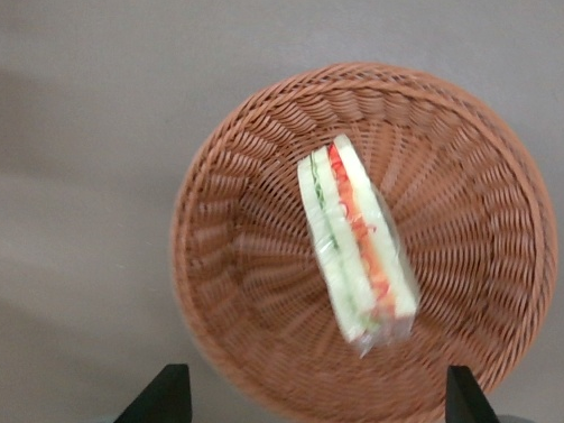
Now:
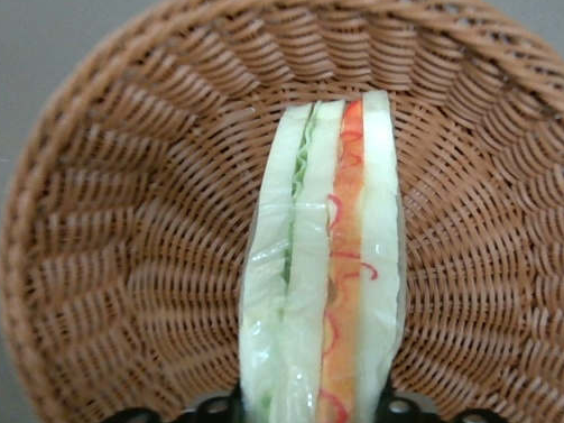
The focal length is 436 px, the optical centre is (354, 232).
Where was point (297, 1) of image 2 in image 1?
[284, 101]
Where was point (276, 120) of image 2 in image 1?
[293, 163]
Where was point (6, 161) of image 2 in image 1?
[149, 243]
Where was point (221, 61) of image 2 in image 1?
[254, 143]
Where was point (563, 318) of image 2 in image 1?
[504, 215]
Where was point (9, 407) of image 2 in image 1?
[198, 390]
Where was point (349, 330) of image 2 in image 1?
[367, 255]
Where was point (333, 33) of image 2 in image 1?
[308, 106]
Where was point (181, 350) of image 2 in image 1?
[286, 318]
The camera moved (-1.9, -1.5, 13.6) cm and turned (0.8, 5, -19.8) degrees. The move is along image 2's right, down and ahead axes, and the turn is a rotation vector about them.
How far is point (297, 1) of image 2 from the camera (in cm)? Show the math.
Match in image 1: (284, 101)
Lens distortion: small
Without the rotation = (284, 101) rotated by (-0.8, -5, 19.8) degrees = (294, 83)
Parallax in y = 83 - 1 = 82 px
Pixels from centre = 83 - 232 = -149 px
Depth = (focal length * move down - pixels from centre * move ahead) / parallax = (436 * (-1.5) - (-149) * 13.6) / 82 = (-654 - (-2026.4)) / 82 = 1372.4 / 82 = 16.7 cm
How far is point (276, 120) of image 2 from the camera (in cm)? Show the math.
Match in image 1: (293, 163)
Lens distortion: small
Without the rotation = (293, 163) rotated by (-0.8, -5, 19.8) degrees = (281, 145)
Parallax in y = 145 - 120 = 25 px
Pixels from centre = 145 - 232 = -87 px
Depth = (focal length * move down - pixels from centre * move ahead) / parallax = (436 * (-1.5) - (-87) * 13.6) / 25 = (-654 - (-1183.2)) / 25 = 529.2 / 25 = 21.2 cm
